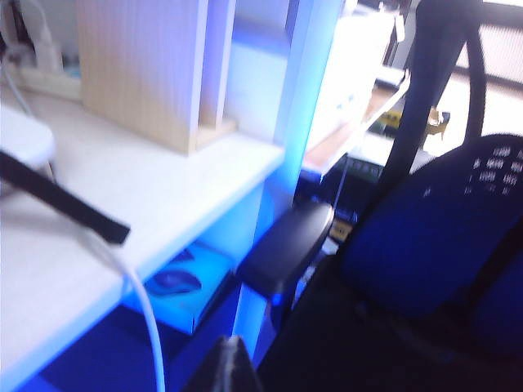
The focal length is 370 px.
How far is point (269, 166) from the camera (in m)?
0.536
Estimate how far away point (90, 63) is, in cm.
52.3
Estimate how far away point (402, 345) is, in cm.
65.2
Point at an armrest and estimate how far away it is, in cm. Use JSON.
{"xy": [271, 269], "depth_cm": 48.1}
